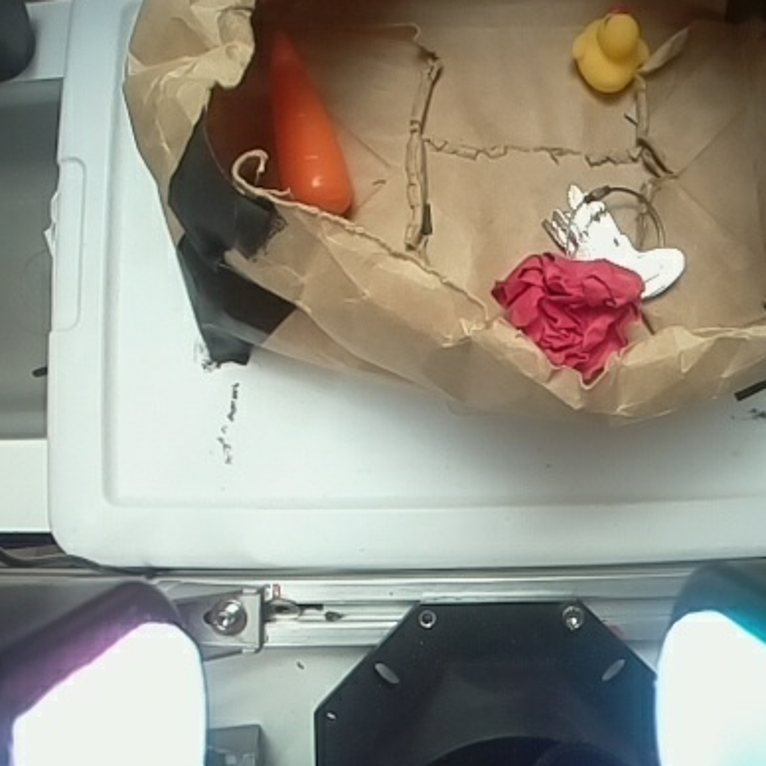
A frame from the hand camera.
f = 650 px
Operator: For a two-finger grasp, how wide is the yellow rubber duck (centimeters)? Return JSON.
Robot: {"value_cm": 3.2}
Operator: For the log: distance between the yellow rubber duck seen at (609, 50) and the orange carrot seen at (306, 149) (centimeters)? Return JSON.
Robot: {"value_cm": 14.7}
